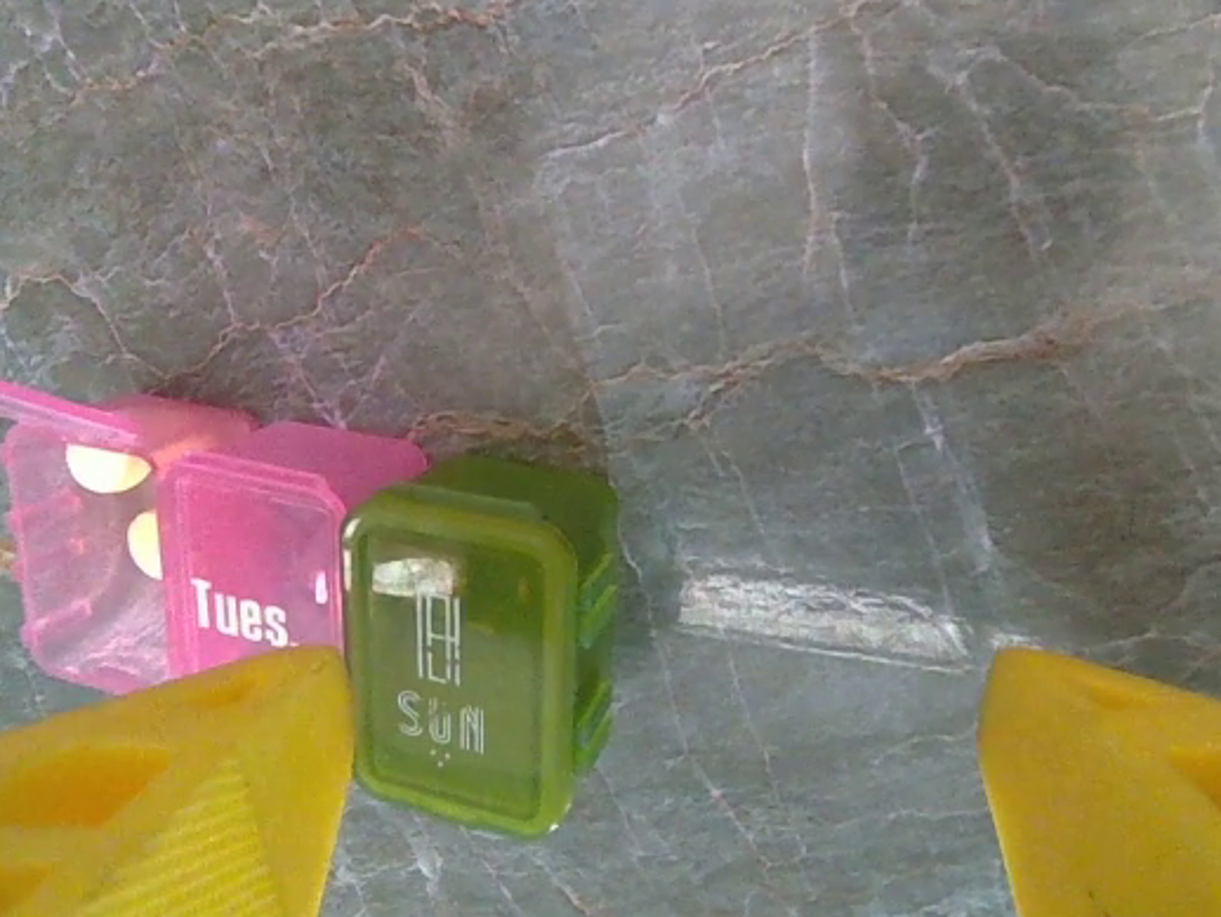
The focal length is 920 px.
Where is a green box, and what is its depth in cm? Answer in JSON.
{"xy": [479, 649], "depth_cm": 10.5}
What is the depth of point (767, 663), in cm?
12.2
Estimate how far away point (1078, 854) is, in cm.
7.4
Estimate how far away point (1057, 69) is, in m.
0.10
